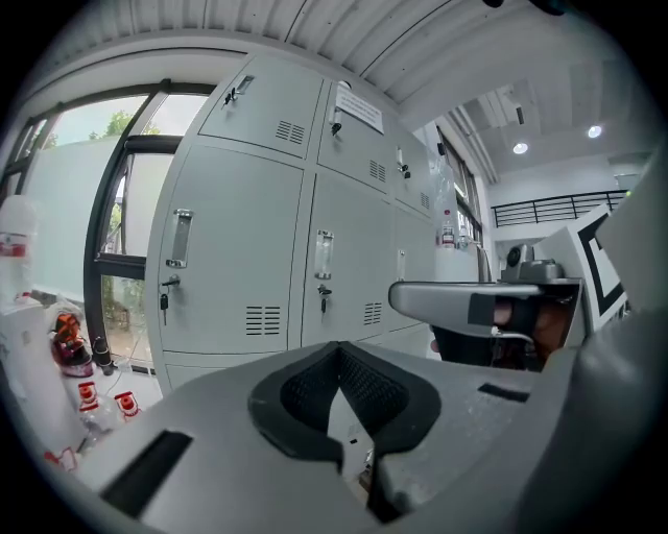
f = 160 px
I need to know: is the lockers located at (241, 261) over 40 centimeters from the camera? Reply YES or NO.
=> NO
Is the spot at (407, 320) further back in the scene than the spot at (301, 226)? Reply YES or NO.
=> YES
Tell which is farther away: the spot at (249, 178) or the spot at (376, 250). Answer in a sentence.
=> Between the spot at (249, 178) and the spot at (376, 250), the one lying at greater depth is the spot at (376, 250).
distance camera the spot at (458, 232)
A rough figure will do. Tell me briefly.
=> The camera depth at the spot at (458, 232) is 82 centimeters.
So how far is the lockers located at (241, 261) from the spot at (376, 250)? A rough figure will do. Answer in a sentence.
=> The 3D distance between the lockers located at (241, 261) and the spot at (376, 250) comes to 34 centimeters.
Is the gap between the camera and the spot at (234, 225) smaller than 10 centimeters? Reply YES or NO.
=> NO
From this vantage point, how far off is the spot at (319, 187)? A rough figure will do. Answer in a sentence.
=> Relative to the camera, the spot at (319, 187) sits at a depth of 36 centimeters.
